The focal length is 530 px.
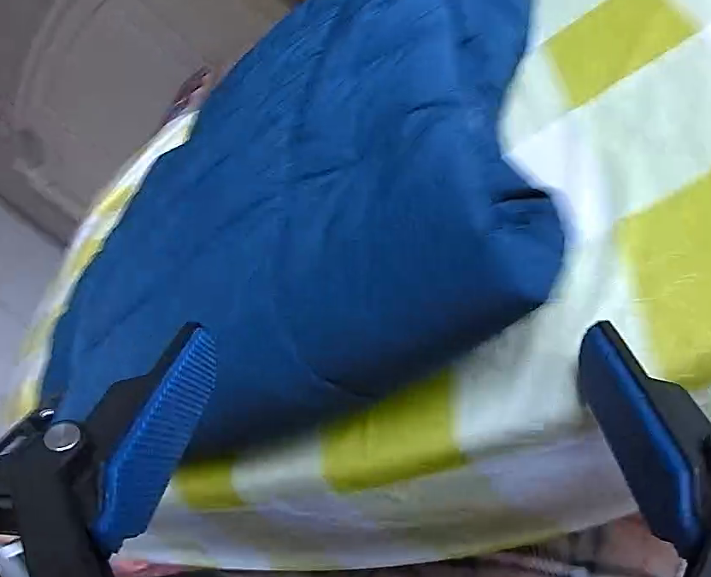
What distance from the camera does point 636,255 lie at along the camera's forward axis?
114 mm

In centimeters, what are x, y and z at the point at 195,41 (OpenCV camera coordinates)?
(-48.1, -69.8, 137.8)

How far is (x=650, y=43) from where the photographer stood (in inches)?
5.51

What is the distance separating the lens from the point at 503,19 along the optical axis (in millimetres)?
202

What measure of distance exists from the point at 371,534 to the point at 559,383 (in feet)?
0.32

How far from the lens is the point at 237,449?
0.20 metres

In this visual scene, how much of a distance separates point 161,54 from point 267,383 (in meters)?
1.56

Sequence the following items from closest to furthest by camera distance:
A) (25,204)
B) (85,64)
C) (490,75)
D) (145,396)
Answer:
(145,396), (490,75), (85,64), (25,204)

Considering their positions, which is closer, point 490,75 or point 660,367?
point 660,367

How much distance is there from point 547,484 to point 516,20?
0.19 metres

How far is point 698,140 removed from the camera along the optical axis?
0.11 metres

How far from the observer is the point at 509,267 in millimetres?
116

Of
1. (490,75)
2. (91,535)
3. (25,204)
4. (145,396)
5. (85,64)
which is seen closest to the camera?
(91,535)

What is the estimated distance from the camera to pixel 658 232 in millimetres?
112

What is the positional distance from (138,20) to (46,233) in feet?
4.46

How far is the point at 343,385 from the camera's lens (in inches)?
5.91

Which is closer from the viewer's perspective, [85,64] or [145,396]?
[145,396]

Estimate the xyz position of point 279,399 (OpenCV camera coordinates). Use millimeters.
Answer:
(-24, 35, 163)

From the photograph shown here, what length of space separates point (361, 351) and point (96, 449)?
0.258ft

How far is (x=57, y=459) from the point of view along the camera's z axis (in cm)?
7.1

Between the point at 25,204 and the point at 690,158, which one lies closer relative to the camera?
the point at 690,158

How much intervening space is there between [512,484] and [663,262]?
68 mm

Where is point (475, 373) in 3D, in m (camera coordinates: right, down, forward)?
(0.031, 0.023, 0.136)
